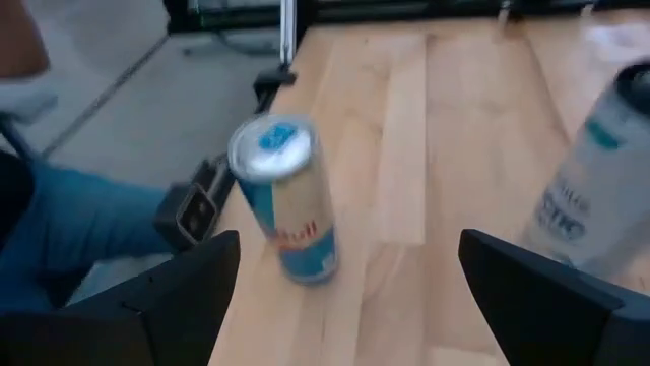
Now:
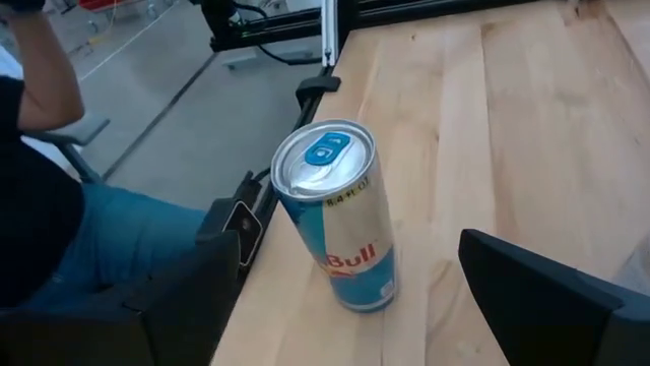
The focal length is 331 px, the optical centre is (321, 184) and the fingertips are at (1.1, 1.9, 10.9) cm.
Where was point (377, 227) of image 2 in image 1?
[319, 207]
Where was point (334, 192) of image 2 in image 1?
[283, 176]
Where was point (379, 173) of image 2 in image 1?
[322, 162]
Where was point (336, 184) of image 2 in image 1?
[284, 169]
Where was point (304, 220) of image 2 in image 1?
[256, 198]
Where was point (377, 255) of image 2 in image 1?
[318, 232]
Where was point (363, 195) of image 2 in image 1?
[307, 179]
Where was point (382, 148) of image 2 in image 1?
[331, 141]
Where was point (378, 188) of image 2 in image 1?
[321, 174]
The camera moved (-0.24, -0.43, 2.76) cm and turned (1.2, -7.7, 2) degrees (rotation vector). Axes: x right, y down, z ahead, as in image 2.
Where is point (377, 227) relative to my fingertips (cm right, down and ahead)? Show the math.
Match in image 1: (319, 207)
Lens distortion: small
With the camera's turn undone = (319, 207) rotated by (-1.2, 7.7, -2) degrees = (365, 213)
Parallax in y = 213 − 227 = -14 px
Pixels from centre = 213 − 184 = 29 px
Depth = (focal length × move down − pixels from centre × move ahead) ÷ parallax = (331 × (-0.43) − 29 × 2.76) ÷ (-14) = (-142.33 − 80.04) ÷ (-14) = -222.37 ÷ (-14) = 15.9 cm
Right of the camera = (x − centre x) × depth ÷ focal length = (377 − 321) × 15.9 ÷ 331 = 2.7 cm
Down from the camera = (y − centre y) × depth ÷ focal length = (227 − 184) × 15.9 ÷ 331 = 2.1 cm
Offset = (right, down, depth) − fingertips = (2.7, 2.1, 15.9) − (1.1, 1.9, 10.9) = (1.6, 0.2, 5.0) cm
Between the fingers? no
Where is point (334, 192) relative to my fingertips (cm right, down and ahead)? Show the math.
Match in image 1: (283, 176)
Lens distortion: small
With the camera's turn undone = (283, 176) rotated by (-1.2, 7.7, -2) degrees = (328, 184)
Parallax in y = 184 − 192 = -8 px, too small to triangulate
Depth by eye ≈ 13.8 cm
Right of the camera = (x − centre x) × depth ÷ focal length = (334 − 321) × 13.8 ÷ 331 = 0.5 cm
Down from the camera = (y − centre y) × depth ÷ focal length = (192 − 184) × 13.8 ÷ 331 = 0.3 cm
Offset = (right, down, depth) − fingertips = (0.5, 0.3, 13.8) − (1.1, 1.9, 10.9) = (-0.6, -1.6, 2.9) cm
Between the fingers? no
